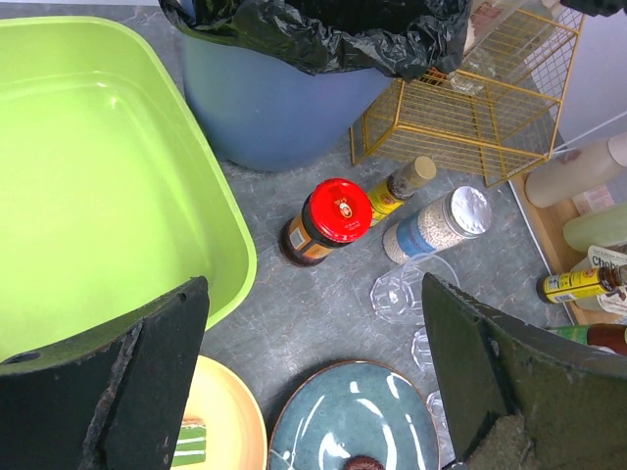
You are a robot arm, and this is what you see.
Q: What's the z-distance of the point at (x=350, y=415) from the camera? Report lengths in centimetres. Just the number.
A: 44.9
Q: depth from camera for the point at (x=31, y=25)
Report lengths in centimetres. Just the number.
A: 38.1
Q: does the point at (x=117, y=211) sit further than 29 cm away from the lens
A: yes
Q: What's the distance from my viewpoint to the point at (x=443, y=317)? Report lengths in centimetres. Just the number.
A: 12.2
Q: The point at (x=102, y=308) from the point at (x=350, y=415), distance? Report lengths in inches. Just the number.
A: 11.8
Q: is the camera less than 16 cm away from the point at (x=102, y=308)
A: no
